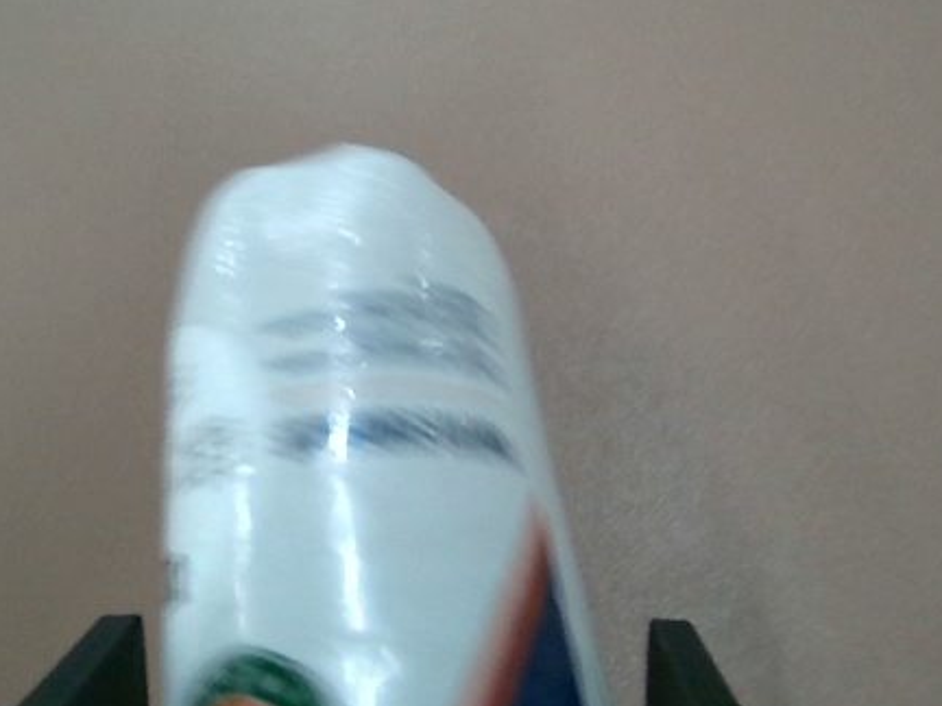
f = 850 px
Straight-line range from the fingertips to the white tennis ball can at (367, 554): 0.06 m.
